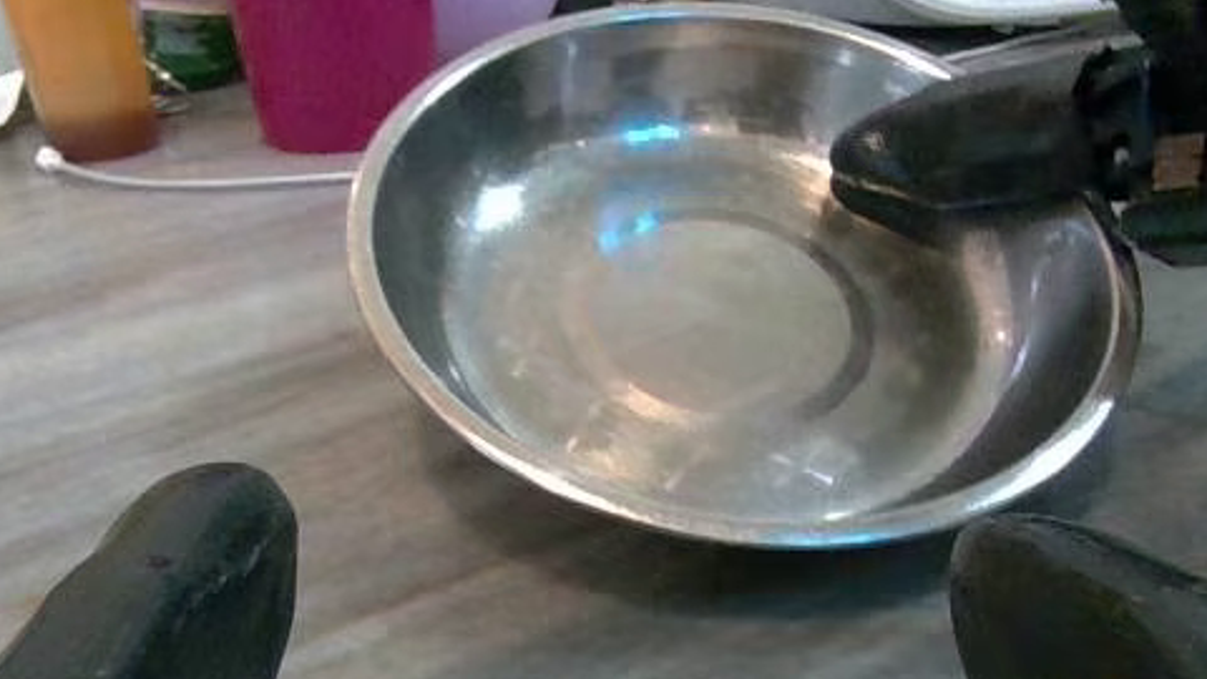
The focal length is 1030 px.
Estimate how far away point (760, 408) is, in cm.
22.1
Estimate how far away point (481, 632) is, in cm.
17.4
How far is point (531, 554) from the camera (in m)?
0.193
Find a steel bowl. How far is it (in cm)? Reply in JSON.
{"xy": [612, 272], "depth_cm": 24.6}
